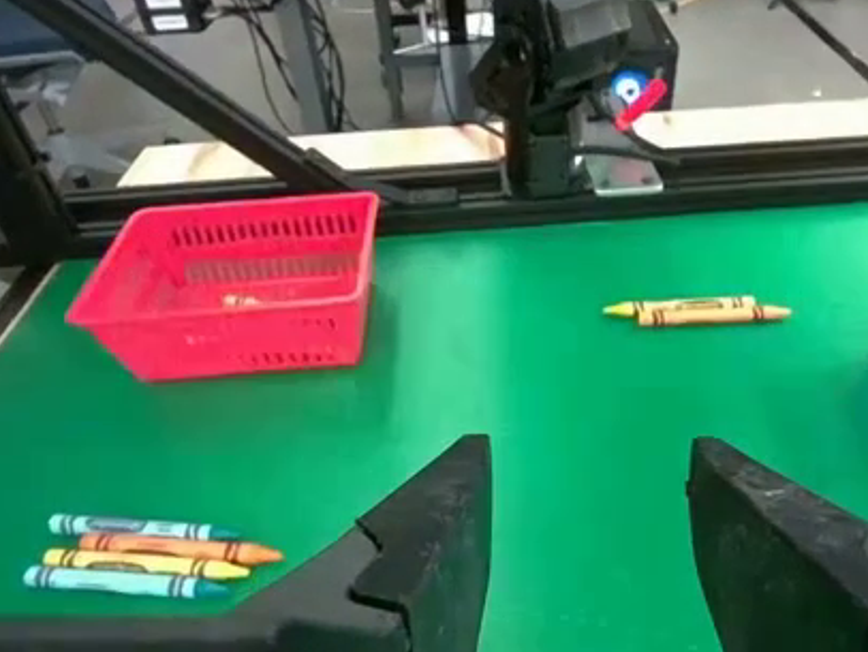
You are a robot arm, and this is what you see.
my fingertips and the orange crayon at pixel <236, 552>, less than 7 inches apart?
nope
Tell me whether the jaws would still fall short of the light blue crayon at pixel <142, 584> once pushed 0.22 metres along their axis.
nope
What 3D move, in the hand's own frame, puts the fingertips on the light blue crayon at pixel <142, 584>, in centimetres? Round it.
left 18 centimetres, down 14 centimetres and forward 15 centimetres
